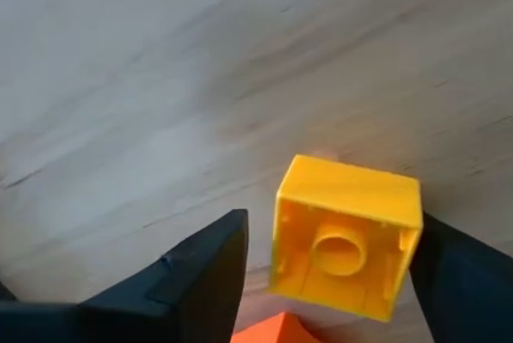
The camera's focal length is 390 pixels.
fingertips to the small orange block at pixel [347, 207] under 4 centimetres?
Yes.
